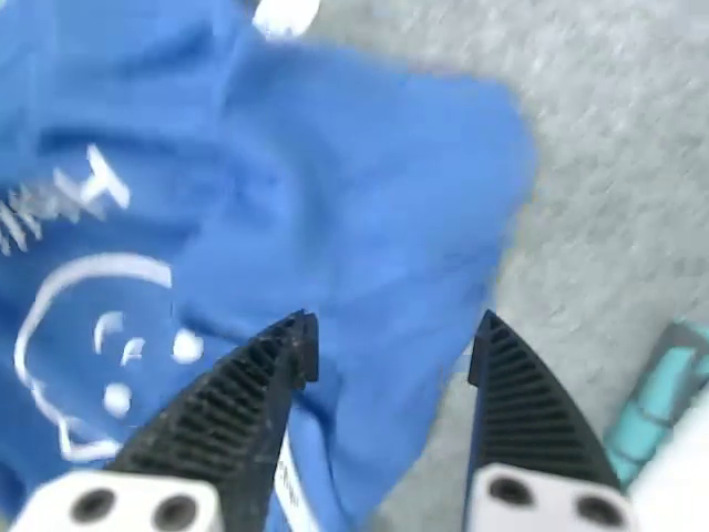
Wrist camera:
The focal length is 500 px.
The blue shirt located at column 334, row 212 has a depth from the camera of nineteen centimetres.
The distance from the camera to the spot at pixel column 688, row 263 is twenty centimetres.
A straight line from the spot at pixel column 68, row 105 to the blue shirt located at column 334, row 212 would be ten centimetres long.
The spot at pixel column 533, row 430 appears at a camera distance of nine centimetres.
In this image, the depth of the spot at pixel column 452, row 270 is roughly twenty centimetres.
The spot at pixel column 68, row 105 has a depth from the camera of seventeen centimetres.
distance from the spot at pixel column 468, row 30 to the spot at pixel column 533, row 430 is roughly fourteen centimetres
